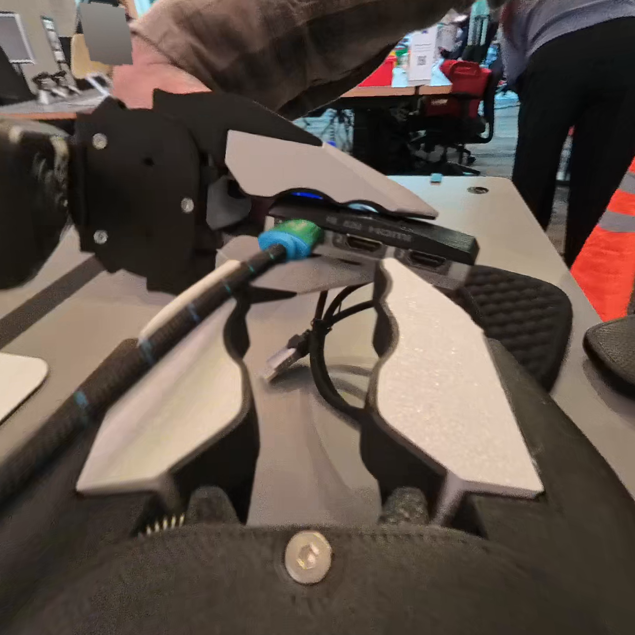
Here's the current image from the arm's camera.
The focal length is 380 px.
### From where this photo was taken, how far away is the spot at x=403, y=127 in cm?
258.3 cm

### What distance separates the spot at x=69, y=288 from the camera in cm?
45.7 cm

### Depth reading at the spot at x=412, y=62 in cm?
166.6 cm

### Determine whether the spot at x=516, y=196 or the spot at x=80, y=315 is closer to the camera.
The spot at x=80, y=315

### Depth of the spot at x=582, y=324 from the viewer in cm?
35.9 cm

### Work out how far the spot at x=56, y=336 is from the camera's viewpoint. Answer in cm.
38.4 cm

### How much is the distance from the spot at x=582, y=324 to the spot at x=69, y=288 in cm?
56.4 cm

